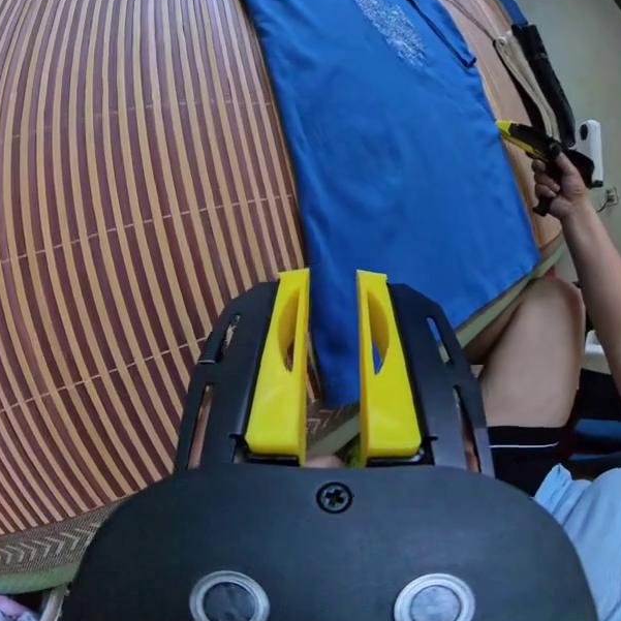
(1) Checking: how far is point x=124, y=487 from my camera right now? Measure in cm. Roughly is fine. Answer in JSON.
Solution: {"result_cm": 22}
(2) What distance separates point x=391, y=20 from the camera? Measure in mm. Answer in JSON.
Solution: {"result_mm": 418}
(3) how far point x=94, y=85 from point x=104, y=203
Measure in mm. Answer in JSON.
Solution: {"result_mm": 134}
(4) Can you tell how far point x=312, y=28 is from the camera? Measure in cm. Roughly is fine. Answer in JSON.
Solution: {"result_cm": 31}
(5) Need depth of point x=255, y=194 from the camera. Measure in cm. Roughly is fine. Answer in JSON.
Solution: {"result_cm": 29}
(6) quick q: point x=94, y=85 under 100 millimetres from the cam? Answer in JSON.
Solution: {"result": false}
